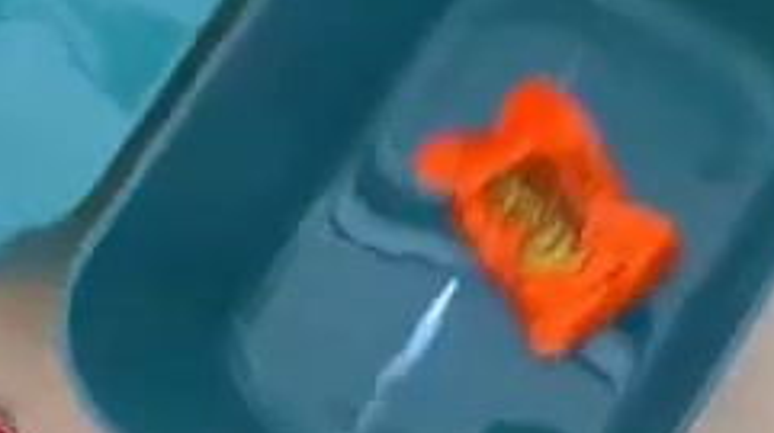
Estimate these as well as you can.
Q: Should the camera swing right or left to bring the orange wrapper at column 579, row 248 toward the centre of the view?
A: Right.
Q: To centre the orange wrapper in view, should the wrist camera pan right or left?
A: Right.
